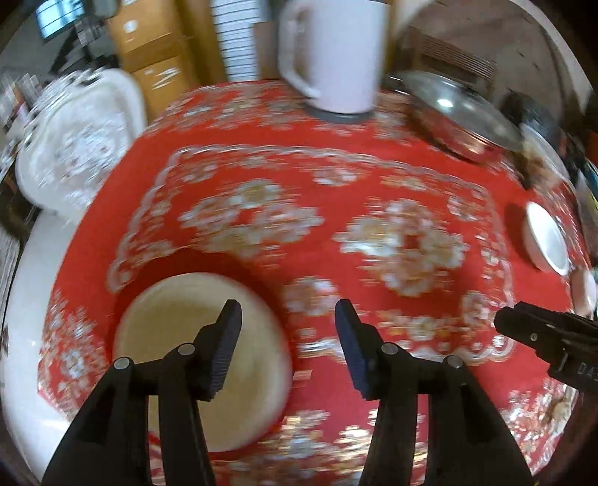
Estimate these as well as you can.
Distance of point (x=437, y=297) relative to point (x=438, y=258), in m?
Straight line: 0.049 meters.
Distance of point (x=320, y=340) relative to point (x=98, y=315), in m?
Straight line: 0.294 meters.
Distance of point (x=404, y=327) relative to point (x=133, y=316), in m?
Straight line: 0.257 meters.
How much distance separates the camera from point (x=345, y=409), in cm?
It's roughly 17.2 centimeters from the lens.
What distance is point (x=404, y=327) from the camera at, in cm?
Roughly 20.3 centimeters.
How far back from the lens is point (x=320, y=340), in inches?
It's about 8.1 inches away.
